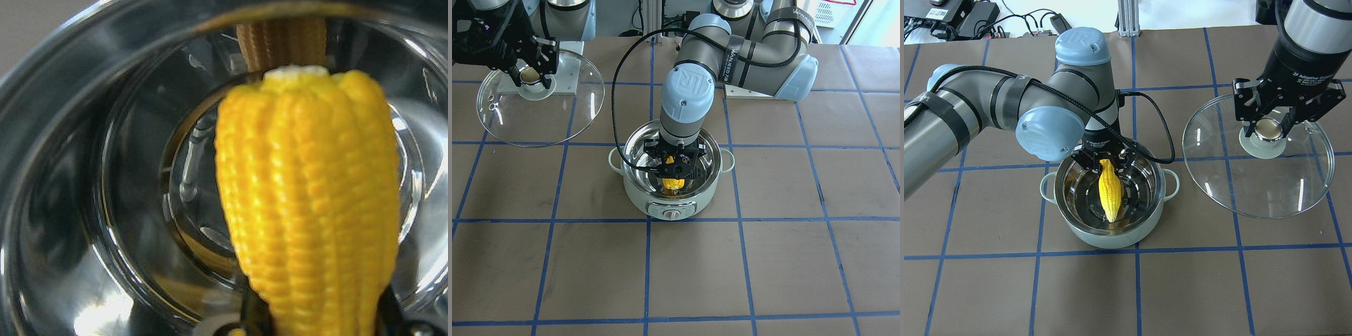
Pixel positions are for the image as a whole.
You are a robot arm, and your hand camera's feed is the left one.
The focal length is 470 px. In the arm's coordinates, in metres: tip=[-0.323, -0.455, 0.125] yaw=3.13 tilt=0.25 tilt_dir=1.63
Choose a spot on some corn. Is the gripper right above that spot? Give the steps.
Corn: pixel (307, 205)
Spot straight below the gripper: (294, 147)
Error right in the picture ≈ -0.005 m (measured in the arm's xy plane; from this camera angle, the point appears right of the landing spot)
Error up in the picture ≈ 0.050 m (measured in the arm's xy plane; from this camera angle, the point appears below the landing spot)
Picture right, in the arm's axes = (cos(yaw), sin(yaw)) = (cos(3.13), sin(3.13)) = (-1.000, 0.012)
Picture up, in the arm's axes = (-sin(yaw), cos(yaw)) = (-0.012, -1.000)
Move = error right × picture right + error up × picture up = -0.005 × (-1.000, 0.012) + 0.050 × (-0.012, -1.000) = (0.004, -0.050) m
Target = tip + move = (-0.323, -0.455) + (0.004, -0.050) = (-0.319, -0.505) m
Distance to move = √(0.004² + (-0.050)²) = 0.050 m
Lined up (within 0.02 m)? 0.050 ≥ 0.02, so no
